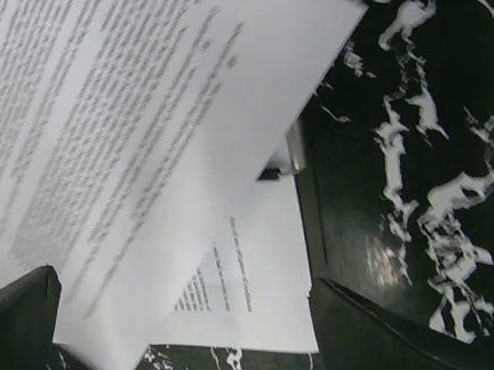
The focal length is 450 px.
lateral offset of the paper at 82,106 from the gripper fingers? My estimate is 5.3cm to the left.
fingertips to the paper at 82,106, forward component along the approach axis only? Approximately 12.6cm.
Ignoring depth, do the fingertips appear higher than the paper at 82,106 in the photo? No.
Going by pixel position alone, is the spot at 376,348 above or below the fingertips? The spot at 376,348 appears below the fingertips in the picture.
